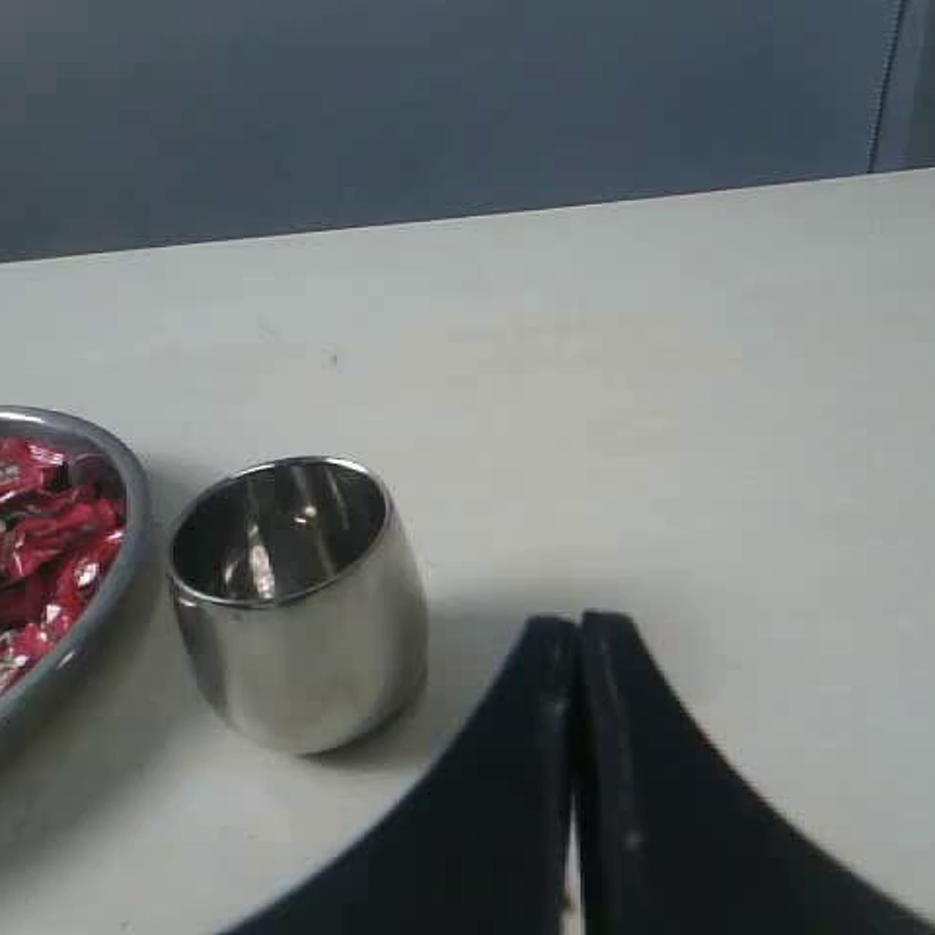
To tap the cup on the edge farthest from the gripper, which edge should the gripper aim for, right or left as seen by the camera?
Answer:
left
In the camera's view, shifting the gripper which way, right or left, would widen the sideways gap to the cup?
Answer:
right
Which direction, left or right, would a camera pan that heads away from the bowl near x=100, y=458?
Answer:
right
